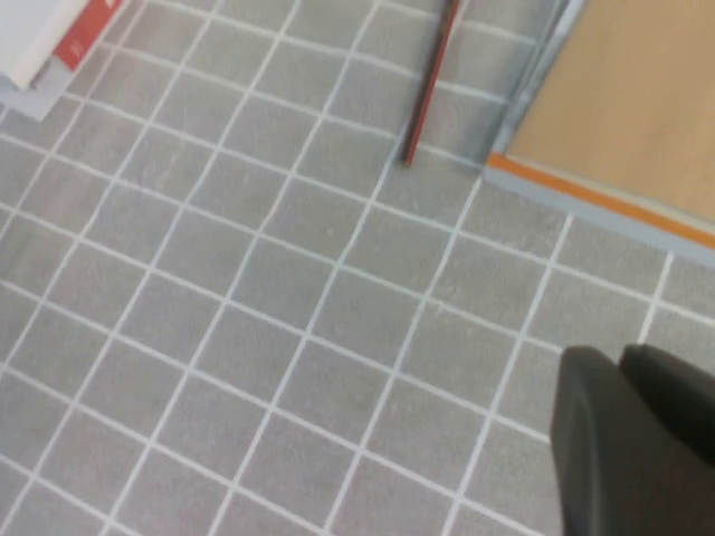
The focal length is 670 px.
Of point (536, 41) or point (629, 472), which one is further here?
point (536, 41)

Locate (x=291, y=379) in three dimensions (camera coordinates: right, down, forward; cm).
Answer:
(-2.8, 5.0, 32.7)

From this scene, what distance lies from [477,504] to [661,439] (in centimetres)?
22.2

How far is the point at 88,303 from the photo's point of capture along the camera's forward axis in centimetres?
36.2

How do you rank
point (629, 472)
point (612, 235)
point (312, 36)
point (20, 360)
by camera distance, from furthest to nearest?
1. point (312, 36)
2. point (20, 360)
3. point (612, 235)
4. point (629, 472)

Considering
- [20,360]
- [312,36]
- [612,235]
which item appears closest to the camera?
[612,235]

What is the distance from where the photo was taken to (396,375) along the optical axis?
0.318m

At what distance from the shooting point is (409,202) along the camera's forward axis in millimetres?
348

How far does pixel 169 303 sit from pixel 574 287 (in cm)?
20.3

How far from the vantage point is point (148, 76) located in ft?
1.333

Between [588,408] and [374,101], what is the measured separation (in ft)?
0.980

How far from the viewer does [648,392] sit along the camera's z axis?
0.099 metres

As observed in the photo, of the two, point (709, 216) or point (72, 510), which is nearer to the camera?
point (709, 216)

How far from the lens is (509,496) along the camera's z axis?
0.291 m

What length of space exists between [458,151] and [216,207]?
13.3cm

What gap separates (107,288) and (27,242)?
61 mm

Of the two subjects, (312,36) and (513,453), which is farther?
(312,36)

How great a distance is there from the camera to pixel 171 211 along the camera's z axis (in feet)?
1.219

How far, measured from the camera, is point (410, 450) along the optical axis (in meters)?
0.305

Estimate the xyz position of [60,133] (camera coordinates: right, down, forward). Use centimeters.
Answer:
(-17.1, -8.4, 40.4)

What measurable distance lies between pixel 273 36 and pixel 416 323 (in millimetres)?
196

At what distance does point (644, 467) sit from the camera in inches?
3.13

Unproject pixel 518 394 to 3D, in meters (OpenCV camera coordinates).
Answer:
(0.077, 0.054, 0.305)
